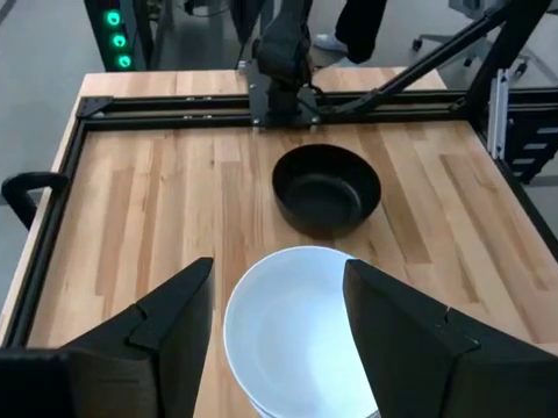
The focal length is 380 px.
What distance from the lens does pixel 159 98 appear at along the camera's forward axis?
729 millimetres

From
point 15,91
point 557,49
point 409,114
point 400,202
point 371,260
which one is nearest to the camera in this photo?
point 371,260

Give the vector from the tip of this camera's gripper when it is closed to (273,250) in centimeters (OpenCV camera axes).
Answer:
(-1.0, 4.0, 44.2)

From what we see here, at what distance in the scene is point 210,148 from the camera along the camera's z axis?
0.676 meters

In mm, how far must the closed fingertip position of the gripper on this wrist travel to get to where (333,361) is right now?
283

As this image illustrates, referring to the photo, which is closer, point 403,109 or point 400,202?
point 400,202

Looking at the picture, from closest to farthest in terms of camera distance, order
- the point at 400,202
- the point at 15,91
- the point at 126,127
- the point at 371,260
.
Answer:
the point at 371,260, the point at 400,202, the point at 126,127, the point at 15,91

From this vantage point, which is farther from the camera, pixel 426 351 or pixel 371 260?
pixel 371 260

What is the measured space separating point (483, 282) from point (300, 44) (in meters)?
0.446

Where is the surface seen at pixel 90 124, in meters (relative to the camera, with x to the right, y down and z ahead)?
(-0.351, -0.157, 0.674)

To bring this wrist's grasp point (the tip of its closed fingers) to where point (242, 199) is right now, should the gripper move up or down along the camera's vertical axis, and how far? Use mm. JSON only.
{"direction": "up", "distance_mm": 36}

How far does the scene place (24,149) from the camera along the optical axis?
186.8 cm

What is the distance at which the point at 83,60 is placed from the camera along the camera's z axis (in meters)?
2.402

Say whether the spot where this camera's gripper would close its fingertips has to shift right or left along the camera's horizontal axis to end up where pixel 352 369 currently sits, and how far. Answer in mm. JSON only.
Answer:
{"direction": "right", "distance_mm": 66}

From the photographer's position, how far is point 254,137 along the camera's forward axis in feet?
2.304

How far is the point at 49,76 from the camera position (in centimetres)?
227.1

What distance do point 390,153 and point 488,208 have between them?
18.3 centimetres

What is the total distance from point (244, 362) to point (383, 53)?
2569 millimetres

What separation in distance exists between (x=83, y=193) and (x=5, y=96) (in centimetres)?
212.0

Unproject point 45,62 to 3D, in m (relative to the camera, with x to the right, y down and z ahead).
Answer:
(-1.541, -0.974, 2.370)

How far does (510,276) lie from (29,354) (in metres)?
0.634

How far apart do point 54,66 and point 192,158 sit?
2.291m

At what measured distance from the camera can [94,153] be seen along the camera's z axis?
0.647 metres

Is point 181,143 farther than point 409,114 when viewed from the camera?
No

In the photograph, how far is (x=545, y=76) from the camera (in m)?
2.519

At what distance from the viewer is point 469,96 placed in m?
0.746

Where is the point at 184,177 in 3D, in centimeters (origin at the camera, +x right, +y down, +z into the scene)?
(-16.1, -5.4, 62.9)
